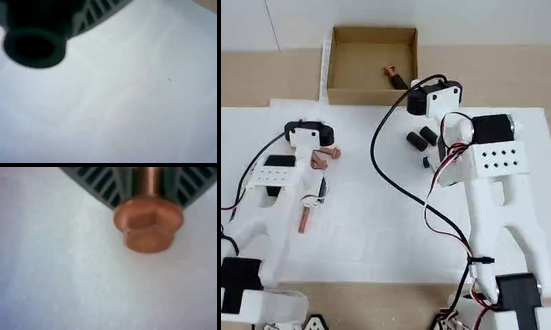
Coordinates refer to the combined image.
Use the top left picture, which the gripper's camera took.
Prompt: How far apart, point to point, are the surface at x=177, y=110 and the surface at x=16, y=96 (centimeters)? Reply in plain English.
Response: The surface at x=177, y=110 and the surface at x=16, y=96 are 25.7 centimeters apart.

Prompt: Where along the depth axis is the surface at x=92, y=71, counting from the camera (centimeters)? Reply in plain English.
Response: Measured from the camera, the surface at x=92, y=71 is 23.3 centimeters away.

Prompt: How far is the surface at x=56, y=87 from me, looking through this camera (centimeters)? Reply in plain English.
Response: From where the picture was taken, the surface at x=56, y=87 is about 23.7 centimeters away.

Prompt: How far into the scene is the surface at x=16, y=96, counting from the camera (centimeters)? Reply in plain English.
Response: Relative to the camera, the surface at x=16, y=96 sits at a depth of 24.0 centimeters.

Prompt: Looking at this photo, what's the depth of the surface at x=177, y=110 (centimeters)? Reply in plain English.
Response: The distance from the camera to the surface at x=177, y=110 is 25.2 centimeters.

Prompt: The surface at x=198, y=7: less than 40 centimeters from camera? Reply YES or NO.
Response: YES

